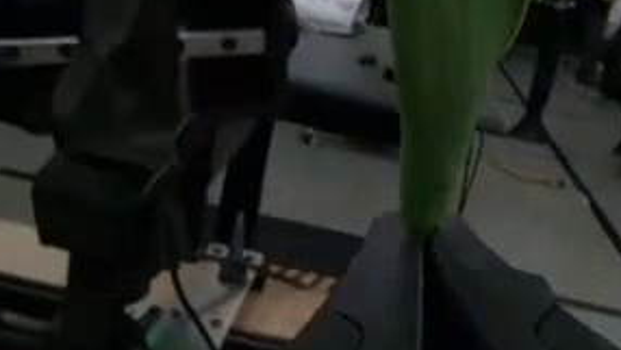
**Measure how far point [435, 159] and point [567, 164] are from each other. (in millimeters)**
4361 mm

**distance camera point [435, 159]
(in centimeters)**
9.1 cm

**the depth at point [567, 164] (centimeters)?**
416.9 cm

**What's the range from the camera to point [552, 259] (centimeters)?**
288.0 cm

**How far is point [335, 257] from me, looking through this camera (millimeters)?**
2579 mm

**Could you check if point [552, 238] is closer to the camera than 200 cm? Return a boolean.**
false

